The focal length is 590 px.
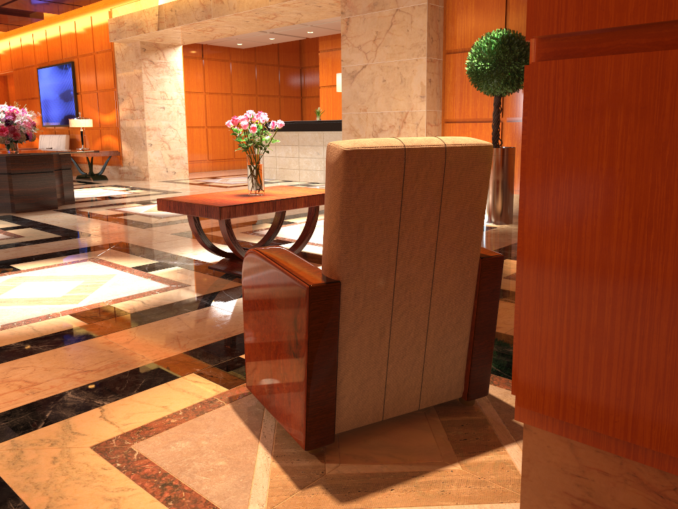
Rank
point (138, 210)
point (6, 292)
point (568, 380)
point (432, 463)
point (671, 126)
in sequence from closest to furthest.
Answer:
1. point (671, 126)
2. point (568, 380)
3. point (432, 463)
4. point (6, 292)
5. point (138, 210)

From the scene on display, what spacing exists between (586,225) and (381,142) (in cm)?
65

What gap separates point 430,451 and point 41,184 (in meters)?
7.12

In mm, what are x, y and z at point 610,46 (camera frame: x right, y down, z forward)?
(517, -350, 1116)

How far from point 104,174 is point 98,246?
8.78 m

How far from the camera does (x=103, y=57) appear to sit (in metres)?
12.4

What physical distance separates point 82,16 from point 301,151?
20.1 feet

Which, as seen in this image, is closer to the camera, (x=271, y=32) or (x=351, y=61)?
(x=351, y=61)

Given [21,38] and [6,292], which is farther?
[21,38]

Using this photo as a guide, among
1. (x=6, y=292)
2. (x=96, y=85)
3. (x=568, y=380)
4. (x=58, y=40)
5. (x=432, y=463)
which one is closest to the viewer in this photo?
(x=568, y=380)

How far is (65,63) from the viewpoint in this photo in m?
13.6

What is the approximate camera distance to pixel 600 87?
111 cm

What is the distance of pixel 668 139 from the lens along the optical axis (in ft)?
3.44

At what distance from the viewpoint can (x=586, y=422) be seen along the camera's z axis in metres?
1.22

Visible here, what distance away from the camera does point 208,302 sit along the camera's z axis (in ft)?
11.3

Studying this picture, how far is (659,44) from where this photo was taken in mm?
1061

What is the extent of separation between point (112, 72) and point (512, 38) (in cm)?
929

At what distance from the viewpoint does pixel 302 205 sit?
4097 mm

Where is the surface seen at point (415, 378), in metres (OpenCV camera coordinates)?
(0.25, 0.49, 1.93)

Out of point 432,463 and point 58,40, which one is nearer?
point 432,463

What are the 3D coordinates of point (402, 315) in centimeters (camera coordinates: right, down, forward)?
(20, 26, 182)

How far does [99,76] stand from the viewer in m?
12.7

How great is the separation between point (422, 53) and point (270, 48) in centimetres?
937
